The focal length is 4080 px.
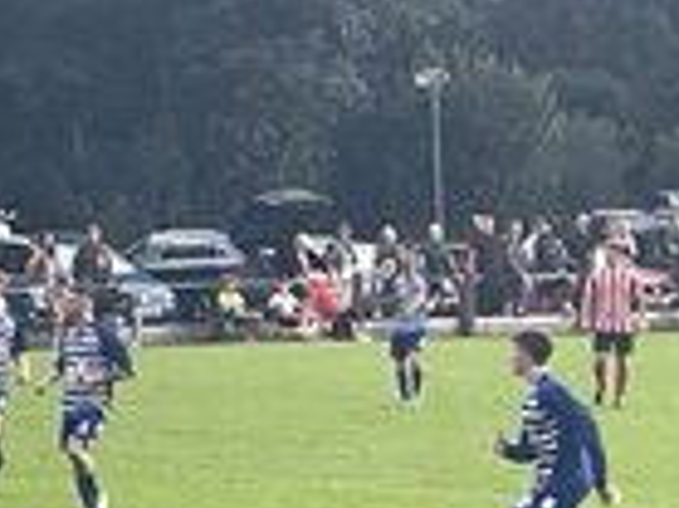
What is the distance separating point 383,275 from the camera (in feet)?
182

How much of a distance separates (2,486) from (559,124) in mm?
48674

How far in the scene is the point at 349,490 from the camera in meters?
28.9

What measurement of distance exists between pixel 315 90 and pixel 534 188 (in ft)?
15.9

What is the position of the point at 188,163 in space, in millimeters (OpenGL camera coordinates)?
(-2781, 1664, -75228)

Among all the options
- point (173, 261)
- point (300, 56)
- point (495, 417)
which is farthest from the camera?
point (300, 56)

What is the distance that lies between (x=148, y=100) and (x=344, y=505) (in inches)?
1918

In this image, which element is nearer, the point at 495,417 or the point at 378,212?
the point at 495,417

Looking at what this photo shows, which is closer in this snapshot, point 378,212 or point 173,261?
point 173,261

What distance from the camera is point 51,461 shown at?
3200 centimetres

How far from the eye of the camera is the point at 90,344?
2655 cm

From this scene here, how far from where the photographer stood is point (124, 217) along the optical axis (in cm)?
7487

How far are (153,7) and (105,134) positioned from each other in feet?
9.20

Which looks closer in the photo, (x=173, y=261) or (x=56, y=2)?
(x=173, y=261)

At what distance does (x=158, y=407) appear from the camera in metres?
38.8

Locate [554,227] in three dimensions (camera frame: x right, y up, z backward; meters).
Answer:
(3.60, 0.45, -69.28)

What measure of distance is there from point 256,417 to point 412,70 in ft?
131

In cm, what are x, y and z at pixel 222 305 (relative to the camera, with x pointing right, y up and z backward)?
(-162, -71, -5655)

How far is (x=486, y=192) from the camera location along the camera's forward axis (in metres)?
76.6

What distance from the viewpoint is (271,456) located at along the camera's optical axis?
32.2 meters

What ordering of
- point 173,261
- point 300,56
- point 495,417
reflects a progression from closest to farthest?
point 495,417 < point 173,261 < point 300,56

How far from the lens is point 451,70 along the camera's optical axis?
76897mm

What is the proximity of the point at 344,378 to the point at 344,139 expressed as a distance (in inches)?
1329
